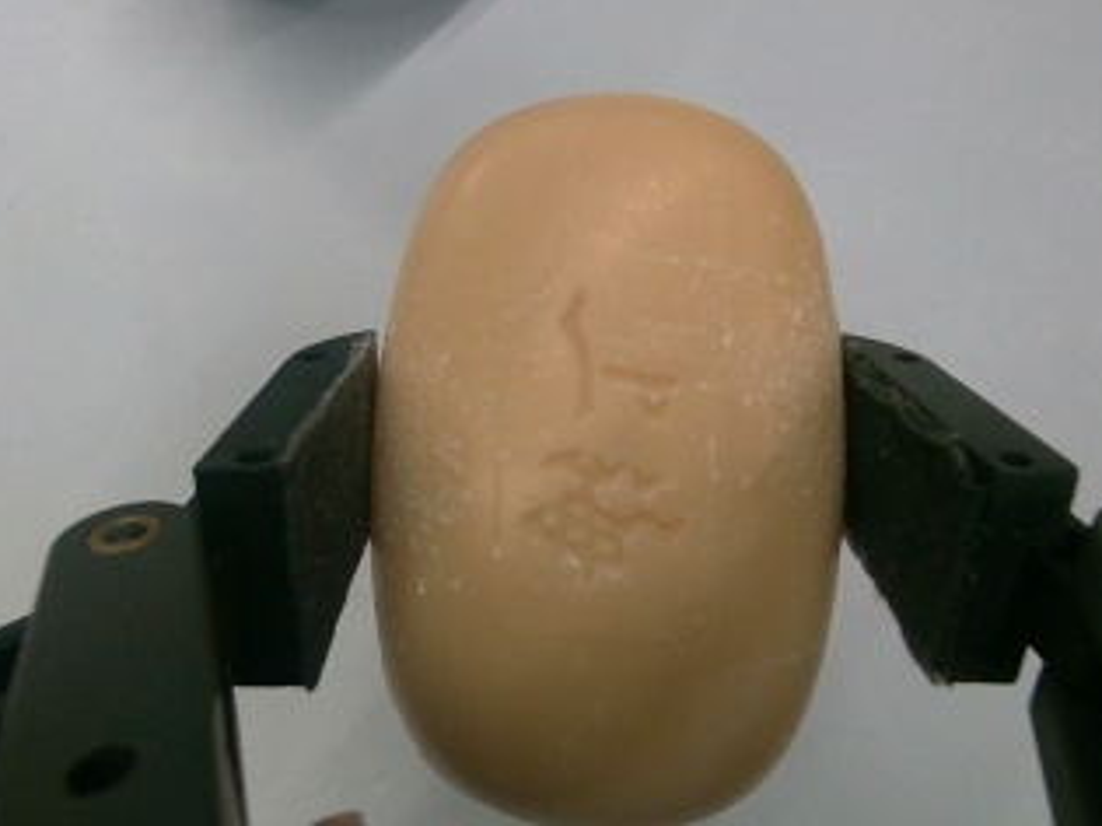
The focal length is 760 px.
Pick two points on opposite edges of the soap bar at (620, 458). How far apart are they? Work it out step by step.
Actual size ≈ 5.3 cm
Opposite edges: (376, 458), (841, 458)
Size in the image = 841 - 376 = 465 px
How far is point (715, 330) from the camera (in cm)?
7.8
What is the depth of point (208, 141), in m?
0.210
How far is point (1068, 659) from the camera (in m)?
0.067
